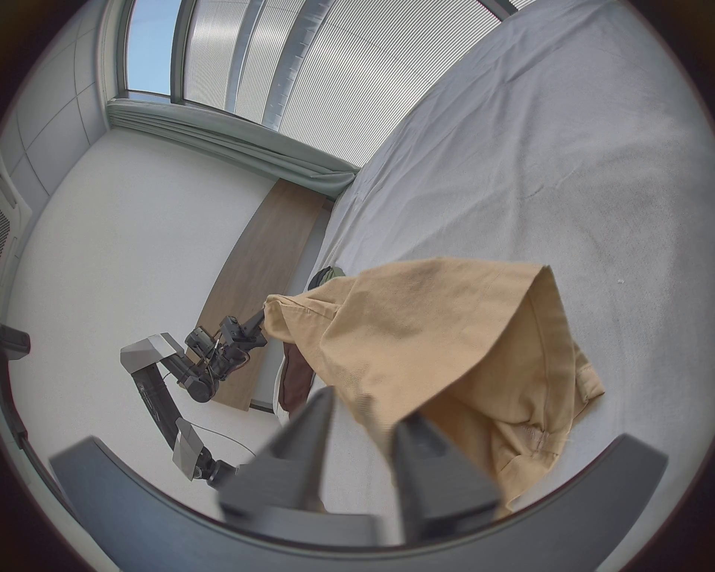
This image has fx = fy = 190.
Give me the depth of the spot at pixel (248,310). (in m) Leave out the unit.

0.952

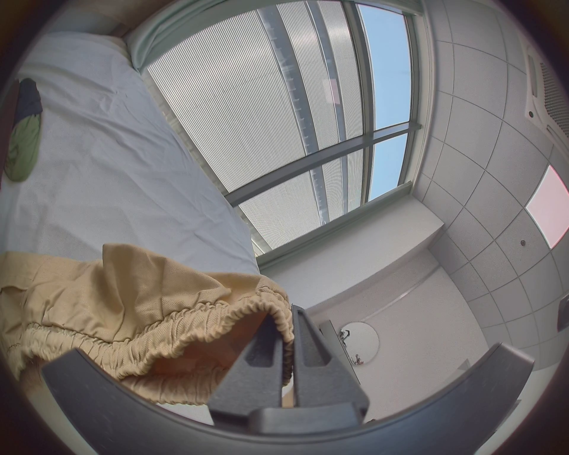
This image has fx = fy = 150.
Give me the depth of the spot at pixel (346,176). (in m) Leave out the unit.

1.683

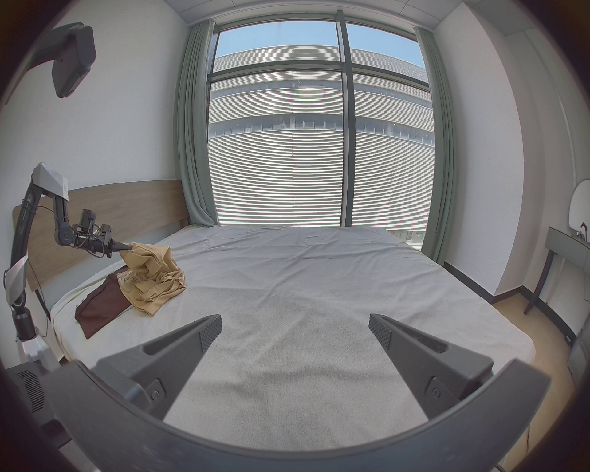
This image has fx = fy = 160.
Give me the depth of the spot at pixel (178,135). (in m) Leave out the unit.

1.154

